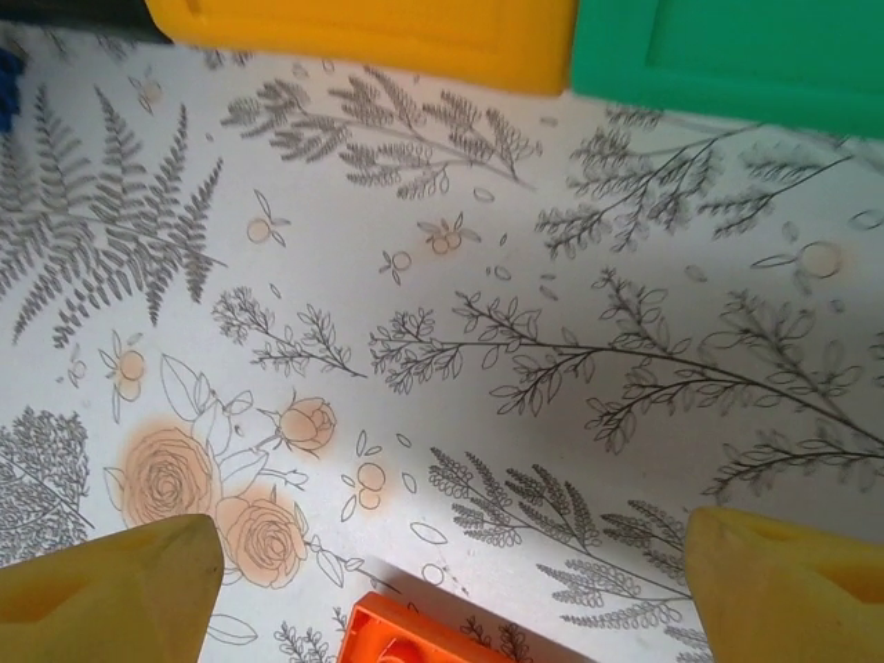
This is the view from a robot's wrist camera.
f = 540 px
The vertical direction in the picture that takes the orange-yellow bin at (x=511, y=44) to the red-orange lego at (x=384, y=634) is down.
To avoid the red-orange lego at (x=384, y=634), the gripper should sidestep right.
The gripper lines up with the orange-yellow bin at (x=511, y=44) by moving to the right.
